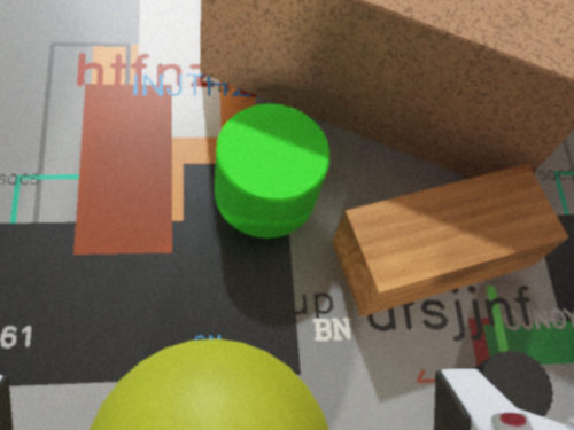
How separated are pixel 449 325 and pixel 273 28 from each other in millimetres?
122

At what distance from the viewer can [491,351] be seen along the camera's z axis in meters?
0.238

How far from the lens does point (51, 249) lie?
23.4cm

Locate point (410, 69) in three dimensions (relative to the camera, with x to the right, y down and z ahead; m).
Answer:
(0.042, -0.049, 0.228)

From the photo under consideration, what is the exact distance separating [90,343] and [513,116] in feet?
0.529

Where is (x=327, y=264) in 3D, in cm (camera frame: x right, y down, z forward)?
(1.5, 1.8, 24.5)

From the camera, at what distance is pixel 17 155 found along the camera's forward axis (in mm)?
249

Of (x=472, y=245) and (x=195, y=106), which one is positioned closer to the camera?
(x=472, y=245)

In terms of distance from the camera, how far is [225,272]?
0.239 metres

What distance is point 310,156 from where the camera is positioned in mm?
228

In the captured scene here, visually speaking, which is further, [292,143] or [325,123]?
[325,123]

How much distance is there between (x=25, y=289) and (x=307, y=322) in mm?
97

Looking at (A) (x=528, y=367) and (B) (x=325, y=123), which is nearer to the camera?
(A) (x=528, y=367)

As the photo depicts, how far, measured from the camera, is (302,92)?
0.260m

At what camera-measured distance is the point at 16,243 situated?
0.767ft

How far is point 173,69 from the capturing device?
0.274m

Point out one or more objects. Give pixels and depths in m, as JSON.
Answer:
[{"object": "cylinder", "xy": [270, 170], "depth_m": 0.223}, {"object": "cap", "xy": [519, 381], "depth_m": 0.203}, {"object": "ball", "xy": [209, 427], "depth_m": 0.151}, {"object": "block", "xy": [445, 237], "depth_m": 0.225}]

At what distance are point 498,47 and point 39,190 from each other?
6.50 inches
